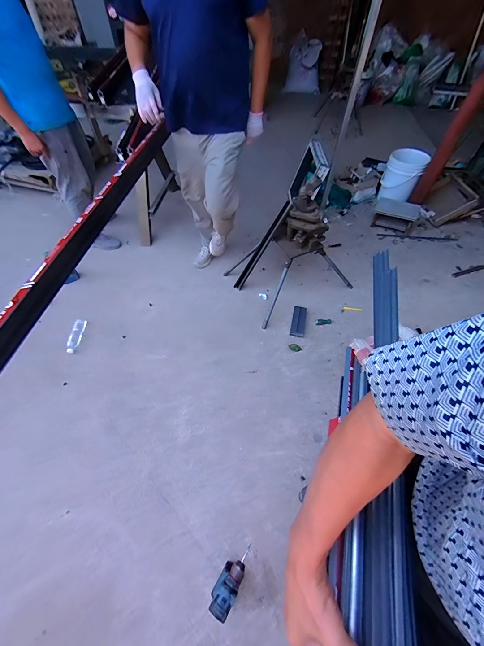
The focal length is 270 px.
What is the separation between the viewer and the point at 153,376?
1.427 m

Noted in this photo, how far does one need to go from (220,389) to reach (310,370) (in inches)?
19.58

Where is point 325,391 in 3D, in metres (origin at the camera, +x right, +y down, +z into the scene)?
(0.433, 0.356, 1.418)

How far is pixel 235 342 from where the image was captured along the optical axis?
1552 mm

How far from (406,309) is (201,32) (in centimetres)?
170.3

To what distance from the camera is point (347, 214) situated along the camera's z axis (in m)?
2.243

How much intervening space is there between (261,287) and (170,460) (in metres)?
1.133

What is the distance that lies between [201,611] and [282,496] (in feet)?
1.482

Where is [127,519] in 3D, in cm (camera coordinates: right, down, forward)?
(-45.4, 78.2, 108.9)

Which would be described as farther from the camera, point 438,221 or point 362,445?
point 438,221

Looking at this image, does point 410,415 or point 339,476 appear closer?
point 410,415

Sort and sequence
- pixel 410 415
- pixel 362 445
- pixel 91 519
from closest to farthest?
pixel 410 415 → pixel 362 445 → pixel 91 519

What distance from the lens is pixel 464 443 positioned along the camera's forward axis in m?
0.197

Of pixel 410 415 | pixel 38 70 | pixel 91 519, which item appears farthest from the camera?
pixel 38 70

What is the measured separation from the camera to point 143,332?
63.47 inches

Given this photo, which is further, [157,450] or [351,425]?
[157,450]

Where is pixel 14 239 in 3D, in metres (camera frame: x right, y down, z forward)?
(-1.758, -0.646, 2.115)

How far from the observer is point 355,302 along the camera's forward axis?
176.6 centimetres

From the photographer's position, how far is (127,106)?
1.603 metres

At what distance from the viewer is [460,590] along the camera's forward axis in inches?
10.64

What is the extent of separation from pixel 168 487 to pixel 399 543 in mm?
985

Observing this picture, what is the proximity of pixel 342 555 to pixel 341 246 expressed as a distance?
201.0cm

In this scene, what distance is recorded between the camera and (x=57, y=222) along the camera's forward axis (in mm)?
2145
